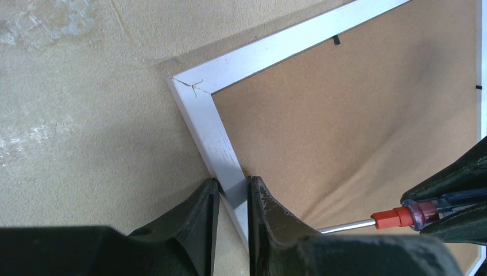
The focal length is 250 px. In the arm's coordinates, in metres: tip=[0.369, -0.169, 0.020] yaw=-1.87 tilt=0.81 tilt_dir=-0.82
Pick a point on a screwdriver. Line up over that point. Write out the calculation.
Screwdriver: at (418, 213)
Going straight down, the gripper lands at: (234, 182)
Gap right in the picture ≈ 0.106 m
Gap up in the picture ≈ -0.021 m
Picture right, in the arm's axes = (cos(yaw), sin(yaw)) = (cos(-1.87), sin(-1.87)) = (-0.295, -0.956)
Picture up, in the arm's axes = (-sin(yaw), cos(yaw)) = (0.956, -0.295)
Move = gap right × picture right + gap up × picture up = 0.106 × (-0.295, -0.956) + (-0.021) × (0.956, -0.295) = (-0.051, -0.095) m
Target = tip + move = (0.369, -0.169) + (-0.051, -0.095) = (0.318, -0.264) m
Distance to move = √((-0.051)² + (-0.095)²) = 0.108 m
Lined up already (within 0.02 m)? 0.108 ≥ 0.02, so no
